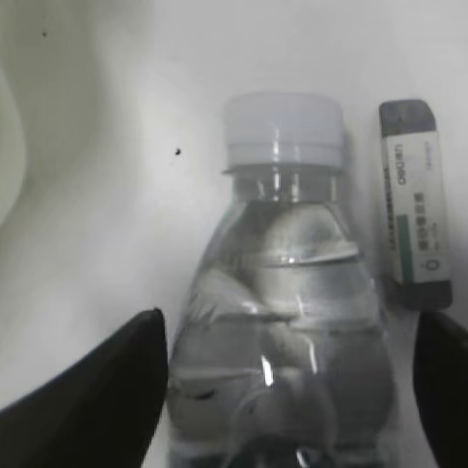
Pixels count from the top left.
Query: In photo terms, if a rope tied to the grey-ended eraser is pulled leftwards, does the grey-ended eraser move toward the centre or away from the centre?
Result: toward the centre
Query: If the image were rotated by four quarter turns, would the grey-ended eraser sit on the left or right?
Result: right
